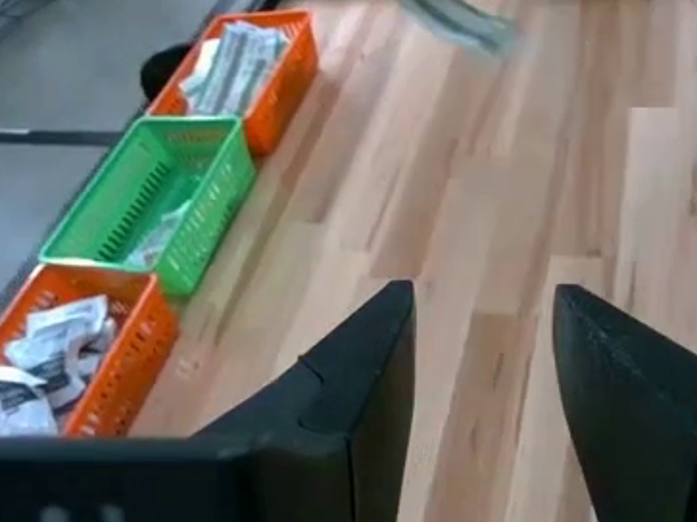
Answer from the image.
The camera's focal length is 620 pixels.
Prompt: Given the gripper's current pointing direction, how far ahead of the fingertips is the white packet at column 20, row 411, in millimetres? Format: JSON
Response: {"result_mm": 222}

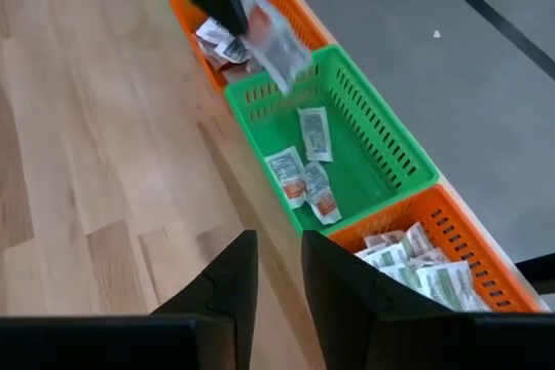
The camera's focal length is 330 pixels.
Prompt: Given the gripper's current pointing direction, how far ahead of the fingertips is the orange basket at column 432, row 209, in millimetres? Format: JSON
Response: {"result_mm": 129}

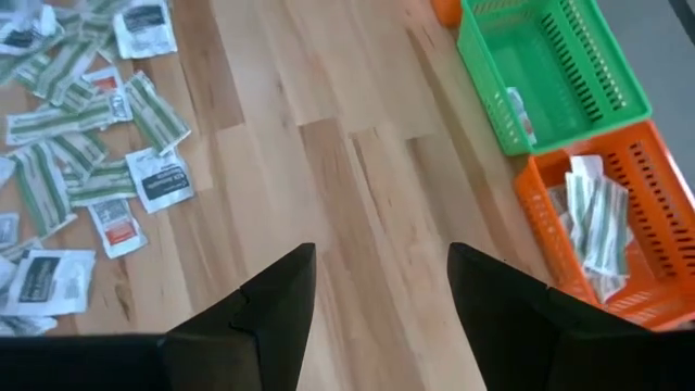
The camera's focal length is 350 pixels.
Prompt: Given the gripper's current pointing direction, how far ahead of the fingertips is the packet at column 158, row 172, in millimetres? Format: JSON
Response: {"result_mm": 201}

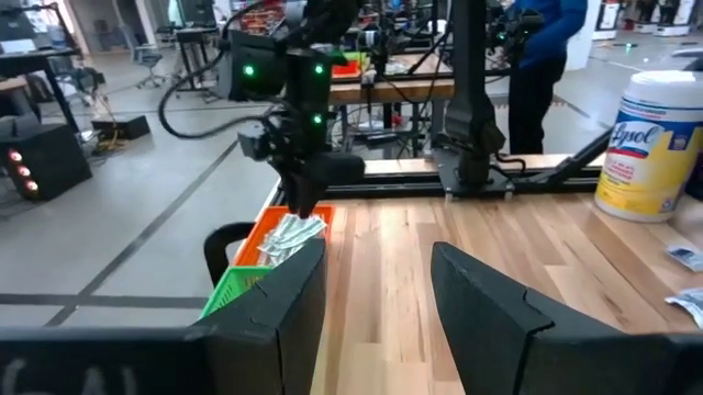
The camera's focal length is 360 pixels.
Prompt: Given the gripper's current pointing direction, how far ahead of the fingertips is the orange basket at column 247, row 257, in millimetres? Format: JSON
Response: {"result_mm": 318}

